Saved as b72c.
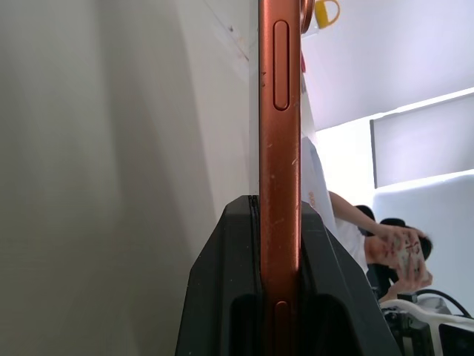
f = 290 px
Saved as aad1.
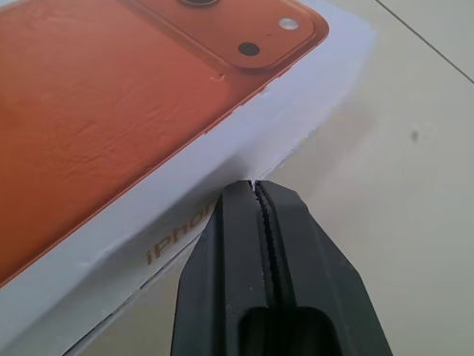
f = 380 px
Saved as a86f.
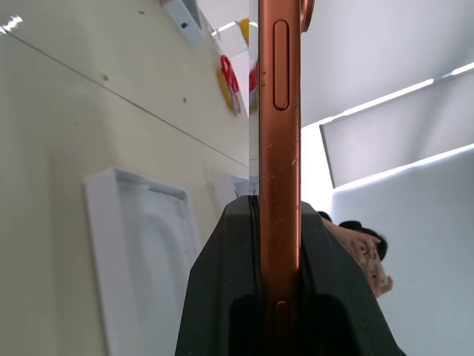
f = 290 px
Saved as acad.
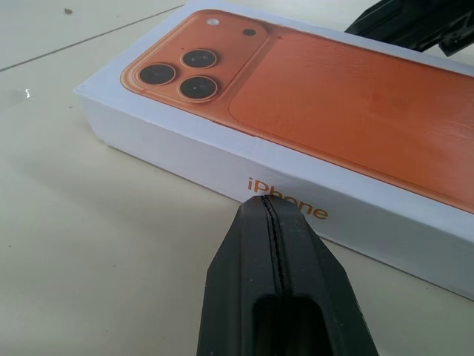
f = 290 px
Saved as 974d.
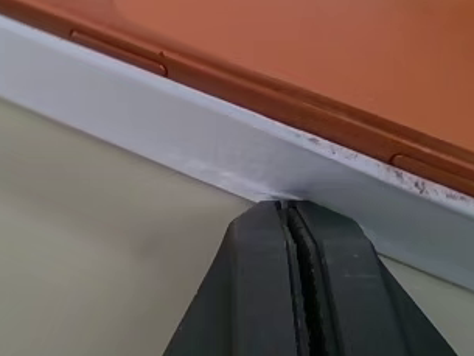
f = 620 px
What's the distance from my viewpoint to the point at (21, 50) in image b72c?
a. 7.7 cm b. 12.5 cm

a. 7.7 cm

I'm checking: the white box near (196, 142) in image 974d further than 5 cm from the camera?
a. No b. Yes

b. Yes

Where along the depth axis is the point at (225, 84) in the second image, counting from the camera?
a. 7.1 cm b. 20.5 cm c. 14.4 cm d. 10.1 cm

d. 10.1 cm

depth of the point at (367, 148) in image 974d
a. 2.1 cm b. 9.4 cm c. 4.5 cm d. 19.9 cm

b. 9.4 cm

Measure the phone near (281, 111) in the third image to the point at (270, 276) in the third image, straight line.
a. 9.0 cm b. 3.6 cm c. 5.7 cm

b. 3.6 cm

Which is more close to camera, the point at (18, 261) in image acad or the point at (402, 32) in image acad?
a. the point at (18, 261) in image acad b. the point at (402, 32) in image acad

a. the point at (18, 261) in image acad

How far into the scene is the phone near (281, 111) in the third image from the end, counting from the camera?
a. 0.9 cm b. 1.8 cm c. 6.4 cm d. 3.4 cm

c. 6.4 cm

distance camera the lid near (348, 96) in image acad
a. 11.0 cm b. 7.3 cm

a. 11.0 cm

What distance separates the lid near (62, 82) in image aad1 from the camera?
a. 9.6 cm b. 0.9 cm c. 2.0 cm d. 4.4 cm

a. 9.6 cm

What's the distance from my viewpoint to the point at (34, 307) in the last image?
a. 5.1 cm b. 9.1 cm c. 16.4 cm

b. 9.1 cm

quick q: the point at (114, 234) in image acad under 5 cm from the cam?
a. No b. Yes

a. No

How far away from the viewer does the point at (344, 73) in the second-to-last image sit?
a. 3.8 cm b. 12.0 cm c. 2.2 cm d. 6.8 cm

b. 12.0 cm

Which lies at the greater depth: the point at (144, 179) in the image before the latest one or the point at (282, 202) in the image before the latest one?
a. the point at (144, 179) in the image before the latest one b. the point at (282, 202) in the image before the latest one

a. the point at (144, 179) in the image before the latest one

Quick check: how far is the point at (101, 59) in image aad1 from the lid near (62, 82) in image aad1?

1.3 cm

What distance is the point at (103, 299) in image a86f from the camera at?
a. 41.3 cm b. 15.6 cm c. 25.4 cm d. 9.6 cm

b. 15.6 cm

